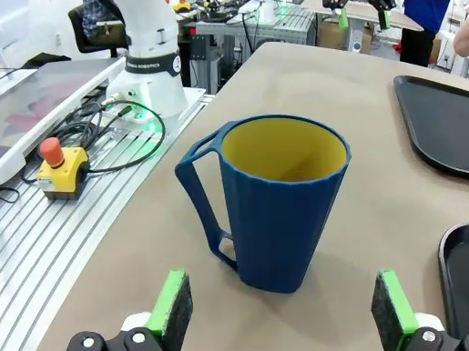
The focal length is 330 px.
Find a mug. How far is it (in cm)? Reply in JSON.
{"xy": [283, 164], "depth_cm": 24.0}
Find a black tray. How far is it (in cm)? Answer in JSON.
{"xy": [461, 132], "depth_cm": 48.4}
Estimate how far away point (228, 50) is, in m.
2.16
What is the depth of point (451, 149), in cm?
43.7
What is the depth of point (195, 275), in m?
0.25
